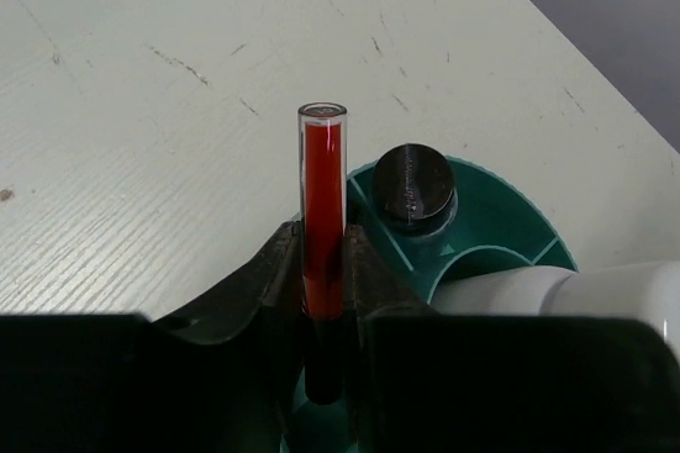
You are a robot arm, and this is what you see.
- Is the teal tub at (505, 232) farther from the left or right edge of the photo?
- Left
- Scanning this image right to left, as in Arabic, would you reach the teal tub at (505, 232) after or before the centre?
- Before
